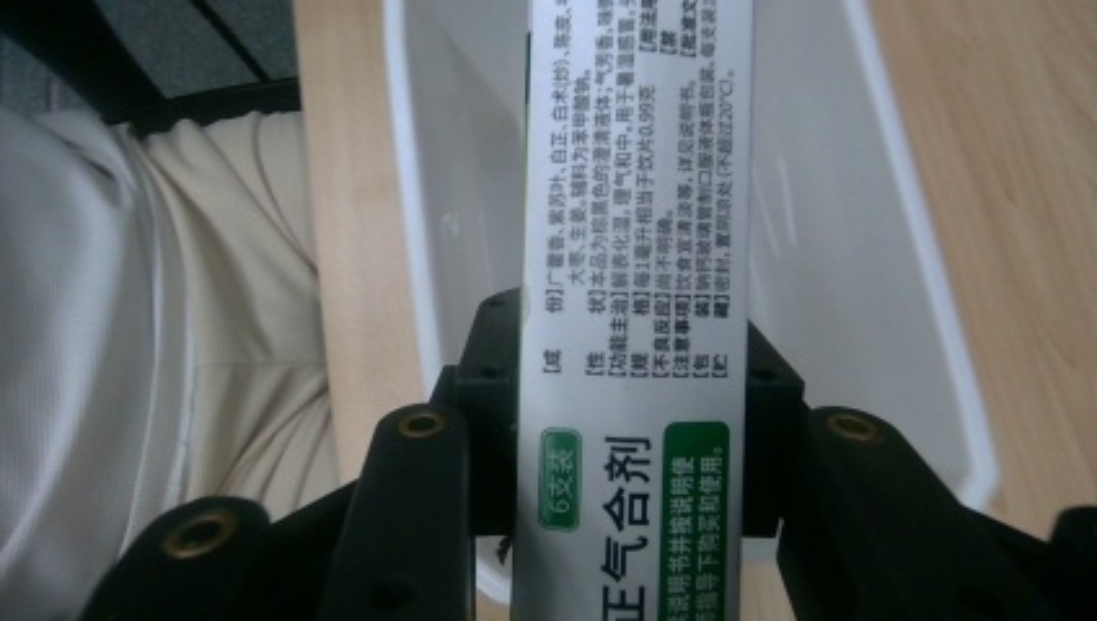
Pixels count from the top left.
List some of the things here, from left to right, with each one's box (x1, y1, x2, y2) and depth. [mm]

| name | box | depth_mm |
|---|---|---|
| beige cloth | [142, 114, 339, 518] | 379 |
| white plastic bin | [386, 0, 996, 507] | 323 |

